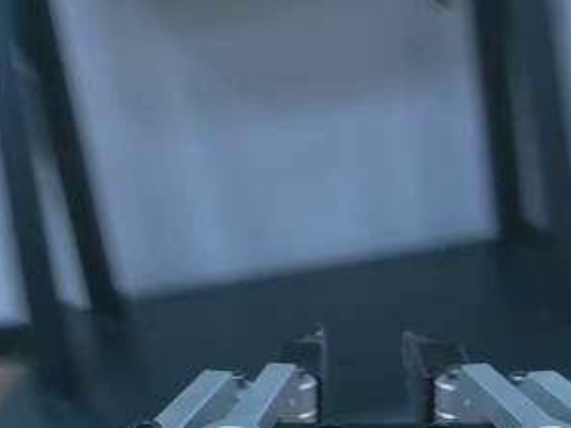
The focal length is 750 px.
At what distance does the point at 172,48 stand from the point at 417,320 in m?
0.473

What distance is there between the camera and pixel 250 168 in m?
1.011

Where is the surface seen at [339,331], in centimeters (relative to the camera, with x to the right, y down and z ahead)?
(6.0, 12.7, 80.4)

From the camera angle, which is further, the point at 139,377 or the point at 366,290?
the point at 366,290

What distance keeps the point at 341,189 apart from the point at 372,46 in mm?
196

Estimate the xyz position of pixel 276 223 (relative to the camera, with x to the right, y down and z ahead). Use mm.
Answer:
(-10, 13, 1029)

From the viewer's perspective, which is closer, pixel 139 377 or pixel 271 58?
pixel 139 377

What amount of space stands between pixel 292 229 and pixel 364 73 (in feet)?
0.769

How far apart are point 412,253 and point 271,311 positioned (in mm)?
223

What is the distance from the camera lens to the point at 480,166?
39.42 inches

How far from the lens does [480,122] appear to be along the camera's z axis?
985 millimetres

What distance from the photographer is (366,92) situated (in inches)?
38.57

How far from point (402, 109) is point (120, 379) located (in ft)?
1.613

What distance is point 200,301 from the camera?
37.75 inches

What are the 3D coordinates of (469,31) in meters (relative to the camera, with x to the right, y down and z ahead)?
(0.241, -0.239, 0.954)

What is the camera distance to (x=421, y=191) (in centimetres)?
101.2

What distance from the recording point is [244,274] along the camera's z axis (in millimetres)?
1040

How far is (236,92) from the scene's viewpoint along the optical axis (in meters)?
0.985

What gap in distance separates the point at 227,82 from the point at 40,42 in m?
0.246

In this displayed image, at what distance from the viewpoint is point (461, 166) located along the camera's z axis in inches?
39.44
